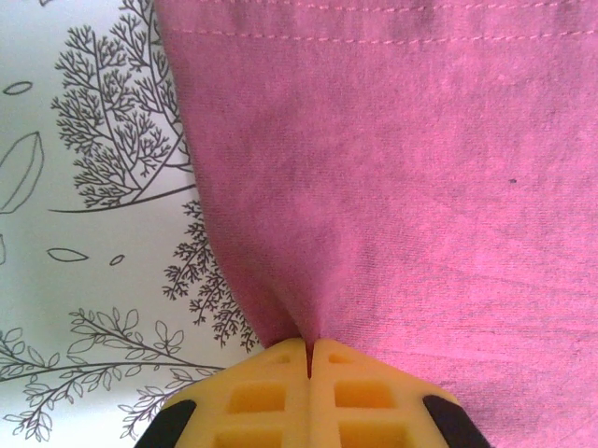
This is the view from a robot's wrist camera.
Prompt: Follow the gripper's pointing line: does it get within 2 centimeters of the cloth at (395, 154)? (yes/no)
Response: No

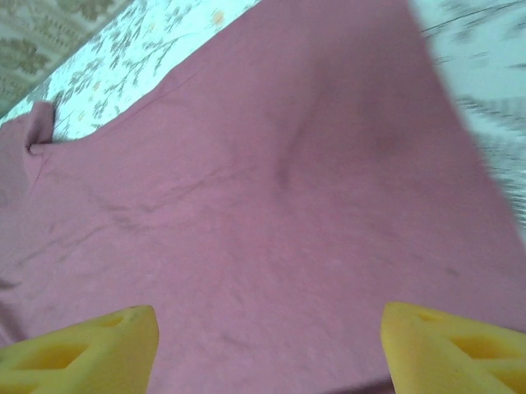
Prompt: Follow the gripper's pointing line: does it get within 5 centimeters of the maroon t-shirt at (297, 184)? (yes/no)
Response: Yes

